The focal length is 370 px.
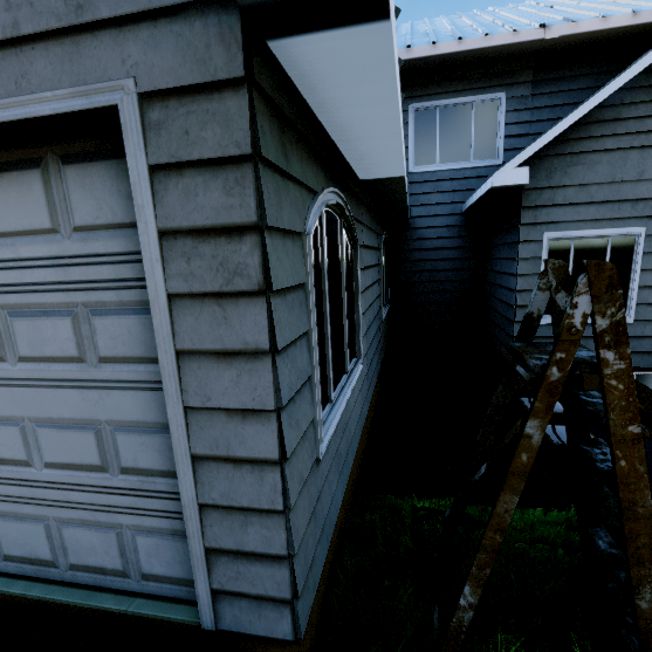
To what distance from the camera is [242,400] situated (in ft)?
5.28

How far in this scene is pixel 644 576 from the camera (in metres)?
1.65

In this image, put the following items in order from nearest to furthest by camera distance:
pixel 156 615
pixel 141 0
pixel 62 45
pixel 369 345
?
pixel 141 0
pixel 62 45
pixel 156 615
pixel 369 345

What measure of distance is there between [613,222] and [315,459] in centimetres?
585

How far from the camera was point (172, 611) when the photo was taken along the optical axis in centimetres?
202

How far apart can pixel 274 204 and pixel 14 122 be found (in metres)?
1.12

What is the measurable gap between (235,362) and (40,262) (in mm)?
1134

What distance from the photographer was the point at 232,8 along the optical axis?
4.45 feet

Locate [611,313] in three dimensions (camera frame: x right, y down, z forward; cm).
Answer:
(120, -5, 155)

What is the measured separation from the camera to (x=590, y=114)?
17.4 ft

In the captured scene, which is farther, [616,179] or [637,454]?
[616,179]

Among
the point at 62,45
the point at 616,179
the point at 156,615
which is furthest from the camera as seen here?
the point at 616,179

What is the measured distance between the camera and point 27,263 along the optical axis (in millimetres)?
1892

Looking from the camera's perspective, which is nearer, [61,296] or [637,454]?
[637,454]

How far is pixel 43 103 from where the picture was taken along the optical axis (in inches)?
61.3

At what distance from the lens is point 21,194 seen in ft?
5.99

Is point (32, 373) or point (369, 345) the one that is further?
point (369, 345)

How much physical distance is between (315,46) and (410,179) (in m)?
7.75

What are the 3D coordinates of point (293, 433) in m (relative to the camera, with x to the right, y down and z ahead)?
(-0.15, 0.51, 1.74)

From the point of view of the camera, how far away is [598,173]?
5.39 meters

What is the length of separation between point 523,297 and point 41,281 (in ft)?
19.8

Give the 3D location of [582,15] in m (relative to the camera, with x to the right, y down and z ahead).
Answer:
(5.06, -6.09, 7.59)

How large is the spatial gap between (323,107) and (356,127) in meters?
0.41
